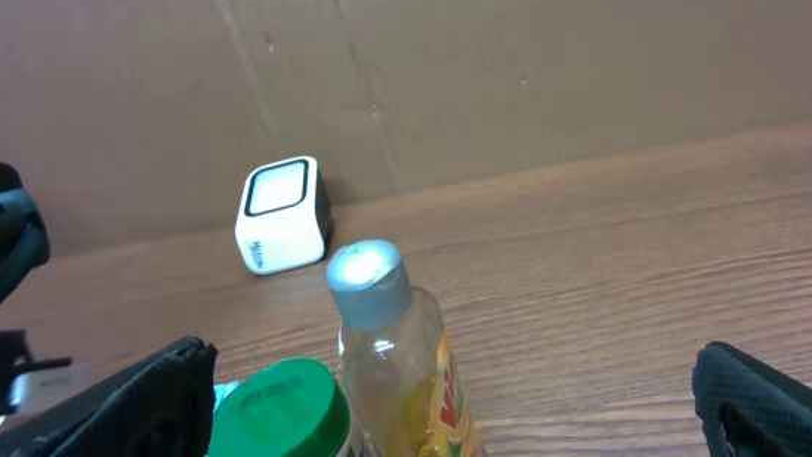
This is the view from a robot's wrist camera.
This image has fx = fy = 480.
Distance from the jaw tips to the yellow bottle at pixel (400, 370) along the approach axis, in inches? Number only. 2.9
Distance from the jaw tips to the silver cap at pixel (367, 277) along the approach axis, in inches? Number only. 3.2
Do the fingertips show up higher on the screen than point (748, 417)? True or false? true
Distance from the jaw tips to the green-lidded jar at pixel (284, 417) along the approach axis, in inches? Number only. 3.7
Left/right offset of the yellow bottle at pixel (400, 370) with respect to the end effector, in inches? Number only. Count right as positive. -1.1
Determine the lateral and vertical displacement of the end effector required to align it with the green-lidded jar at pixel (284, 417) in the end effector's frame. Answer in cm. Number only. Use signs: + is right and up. (-8.9, -12.7)
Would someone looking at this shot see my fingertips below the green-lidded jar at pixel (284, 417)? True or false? false
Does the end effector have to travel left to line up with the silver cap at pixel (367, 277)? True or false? true
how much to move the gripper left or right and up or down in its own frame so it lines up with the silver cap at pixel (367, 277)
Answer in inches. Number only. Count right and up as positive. (-1.5, -1.4)
